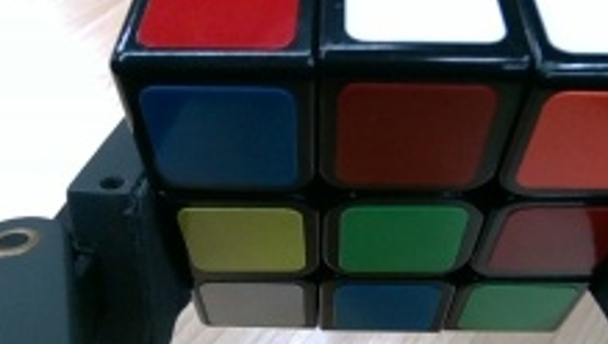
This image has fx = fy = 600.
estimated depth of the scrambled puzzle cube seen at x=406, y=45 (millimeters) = 61
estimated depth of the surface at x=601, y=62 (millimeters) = 60
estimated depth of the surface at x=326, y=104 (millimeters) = 65
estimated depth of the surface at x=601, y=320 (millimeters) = 184
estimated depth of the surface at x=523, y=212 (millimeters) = 80
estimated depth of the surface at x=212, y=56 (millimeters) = 62
